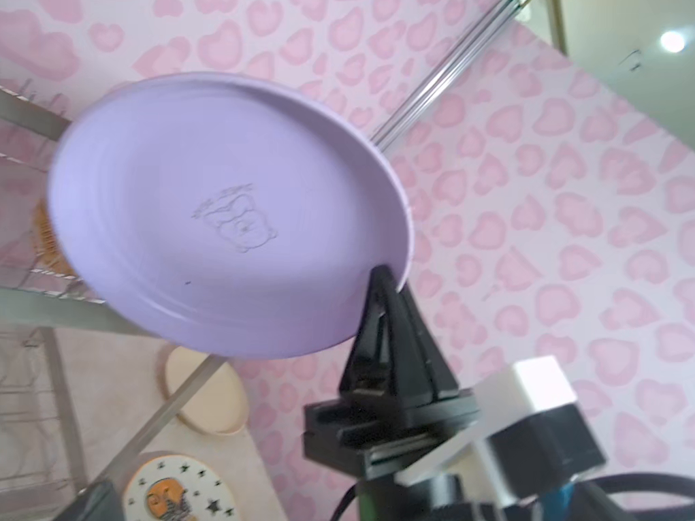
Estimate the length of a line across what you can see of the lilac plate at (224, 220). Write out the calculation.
Physical span ≈ 19.0 cm
Edges: (49, 175), (409, 255)
Span in the image = sqrt((409 - 49)^2 + (255 - 175)^2) = 369 px
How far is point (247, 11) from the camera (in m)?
0.663
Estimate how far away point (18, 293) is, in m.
0.304
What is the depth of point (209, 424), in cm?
87.2
